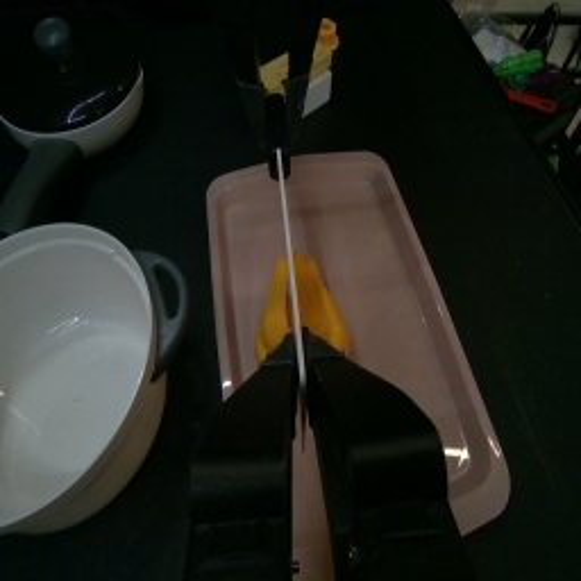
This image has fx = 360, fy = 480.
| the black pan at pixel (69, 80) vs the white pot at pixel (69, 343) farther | The black pan. |
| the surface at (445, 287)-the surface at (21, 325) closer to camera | The surface at (21, 325). |
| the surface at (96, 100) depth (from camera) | 29.6 centimeters. |
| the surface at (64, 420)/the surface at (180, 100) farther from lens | The surface at (180, 100). |
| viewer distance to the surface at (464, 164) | 32.5 centimeters. |
